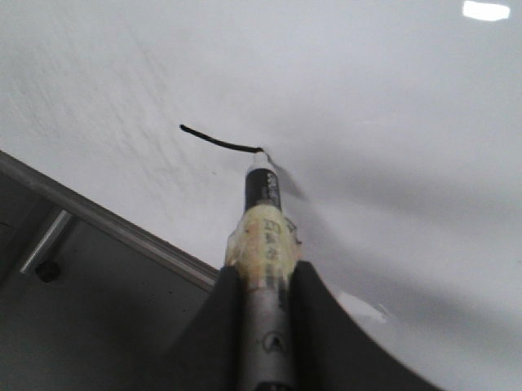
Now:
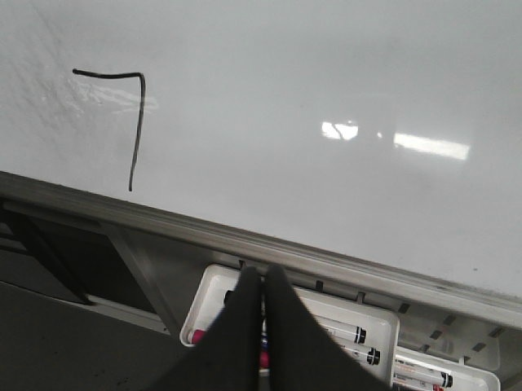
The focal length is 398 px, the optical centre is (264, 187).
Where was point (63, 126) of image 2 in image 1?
[169, 185]
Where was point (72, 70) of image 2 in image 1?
[180, 125]
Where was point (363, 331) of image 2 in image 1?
out of view
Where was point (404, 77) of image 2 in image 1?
out of view
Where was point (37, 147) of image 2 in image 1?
[141, 197]
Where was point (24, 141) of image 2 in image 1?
[127, 187]
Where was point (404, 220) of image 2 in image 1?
out of view
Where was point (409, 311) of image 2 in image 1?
out of view
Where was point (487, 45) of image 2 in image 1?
out of view
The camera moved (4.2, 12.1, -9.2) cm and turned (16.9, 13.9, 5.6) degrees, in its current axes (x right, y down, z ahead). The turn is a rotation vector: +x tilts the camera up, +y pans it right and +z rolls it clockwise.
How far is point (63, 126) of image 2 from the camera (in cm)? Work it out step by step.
In image 1: (169, 185)
Lens distortion: small
Without the rotation = (169, 185) rotated by (-16.9, -13.9, -5.6) degrees = (56, 328)
Shift in y = 328 - 126 = 202 px
Pixels from centre = 328 - 187 = 141 px
Depth = (focal length * move down - pixels from centre * move ahead) / shift = (398 * 12.1 - 141 * (-9.2)) / 202 = (4815.8 - (-1297.2)) / 202 = 6113 / 202 = 30.3 cm
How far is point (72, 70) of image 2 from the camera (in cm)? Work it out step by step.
In image 1: (180, 125)
Lens distortion: small
Without the rotation = (180, 125) rotated by (-16.9, -13.9, -5.6) degrees = (70, 258)
Shift in y = 258 - 70 = 188 px
Pixels from centre = 258 - 187 = 71 px
Depth = (focal length * move down - pixels from centre * move ahead) / shift = (398 * 12.1 - 71 * (-9.2)) / 188 = (4815.8 - (-653.2)) / 188 = 5469 / 188 = 29.1 cm
